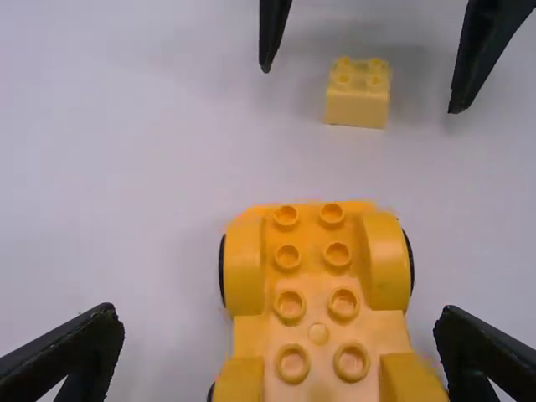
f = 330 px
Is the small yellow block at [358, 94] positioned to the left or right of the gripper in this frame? right
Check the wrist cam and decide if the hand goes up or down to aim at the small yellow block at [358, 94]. up
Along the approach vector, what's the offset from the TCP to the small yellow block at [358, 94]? 10.1cm
